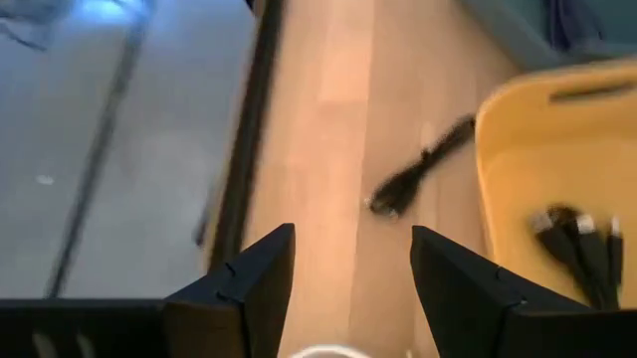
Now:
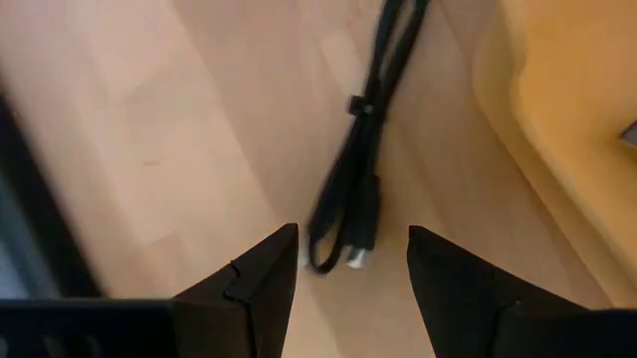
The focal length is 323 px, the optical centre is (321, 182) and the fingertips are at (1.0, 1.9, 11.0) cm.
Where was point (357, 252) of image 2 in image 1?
[393, 211]
